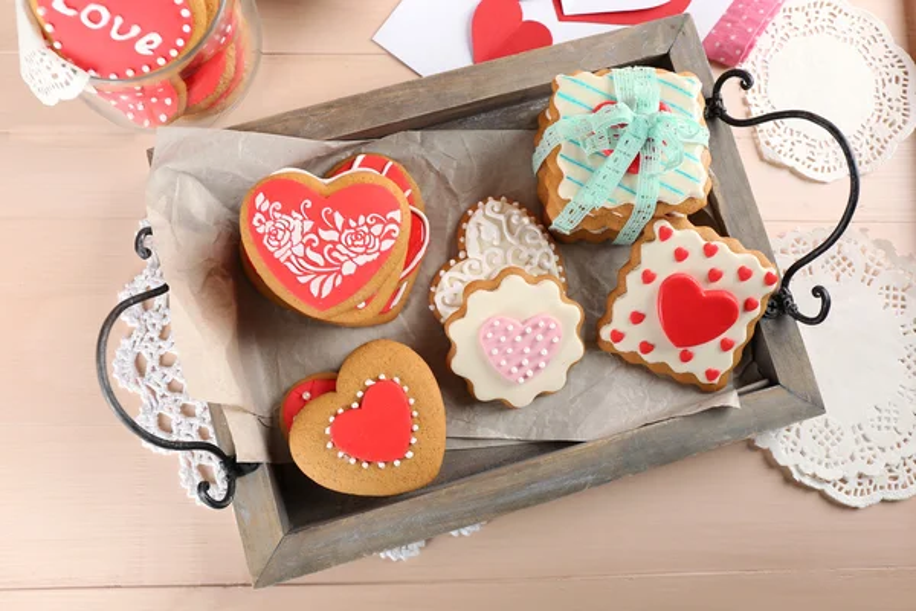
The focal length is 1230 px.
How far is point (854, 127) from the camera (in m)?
0.691
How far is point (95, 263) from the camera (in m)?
0.661
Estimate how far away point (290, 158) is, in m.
0.618
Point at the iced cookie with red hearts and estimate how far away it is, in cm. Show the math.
Location: (687, 303)
Opposite edges: (616, 353), (759, 252)
Size in the image = √((759 - 616)² + (353 - 252)²) = 175 px
Physical size ≈ 8.8 cm
Distance from the camera = focal length × physical size / size in the image = 1230 × 8.8 / 175 = 61.9 cm
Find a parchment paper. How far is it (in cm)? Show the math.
Location: (293, 344)
Opposite edges: (156, 234), (733, 394)
Size in the image = √((733 - 156)² + (394 - 234)²) = 599 px
Physical size ≈ 30.6 cm
Distance from the camera = focal length × physical size / size in the image = 1230 × 30.6 / 599 = 62.8 cm
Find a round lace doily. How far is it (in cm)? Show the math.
Location: (170, 394)
Opposite edges: (118, 300), (405, 559)
Size in the image = √((405 - 118)² + (559 - 300)²) = 387 px
Physical size ≈ 20.2 cm
Distance from the camera = focal length × physical size / size in the image = 1230 × 20.2 / 387 = 64.2 cm
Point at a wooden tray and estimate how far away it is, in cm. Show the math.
Location: (513, 471)
Opposite edges: (266, 585), (696, 35)
Size in the image = √((696 - 266)² + (585 - 35)²) = 698 px
Physical size ≈ 34.8 cm
Distance from the camera = focal length × physical size / size in the image = 1230 × 34.8 / 698 = 61.3 cm
